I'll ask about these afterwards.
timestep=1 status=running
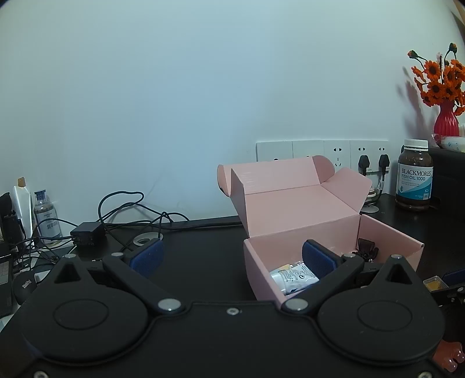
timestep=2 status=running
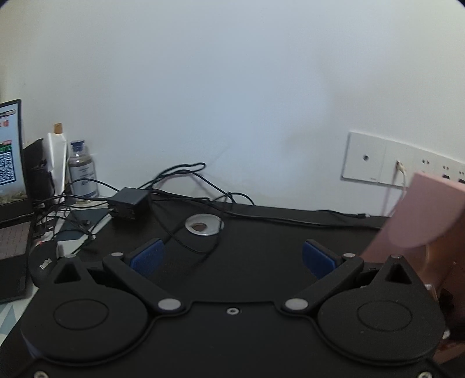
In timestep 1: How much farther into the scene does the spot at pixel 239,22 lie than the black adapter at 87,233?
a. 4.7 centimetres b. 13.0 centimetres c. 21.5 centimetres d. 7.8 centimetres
d.
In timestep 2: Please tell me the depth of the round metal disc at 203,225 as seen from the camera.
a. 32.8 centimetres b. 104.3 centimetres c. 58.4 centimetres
a.
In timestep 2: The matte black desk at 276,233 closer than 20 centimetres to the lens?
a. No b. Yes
a.
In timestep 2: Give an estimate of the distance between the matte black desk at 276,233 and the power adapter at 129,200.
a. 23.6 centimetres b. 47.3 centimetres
a.
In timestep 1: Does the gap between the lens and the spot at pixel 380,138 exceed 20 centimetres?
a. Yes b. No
a.
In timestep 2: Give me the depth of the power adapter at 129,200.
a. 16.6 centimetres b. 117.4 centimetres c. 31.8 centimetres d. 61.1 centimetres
c.
